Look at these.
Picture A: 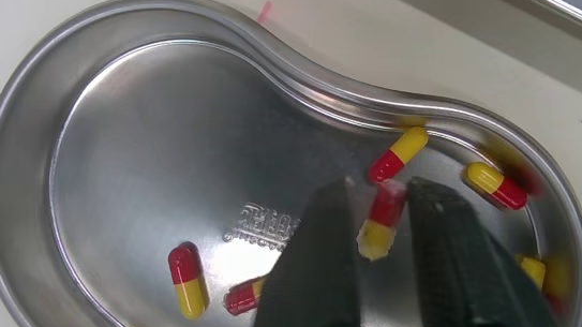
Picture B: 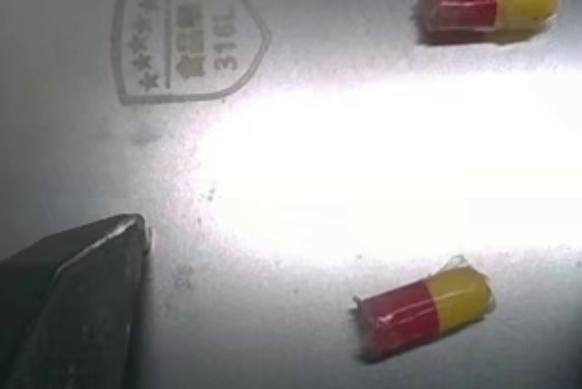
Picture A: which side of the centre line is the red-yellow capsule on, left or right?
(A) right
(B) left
(B) left
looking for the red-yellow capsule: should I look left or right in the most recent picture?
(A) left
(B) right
(B) right
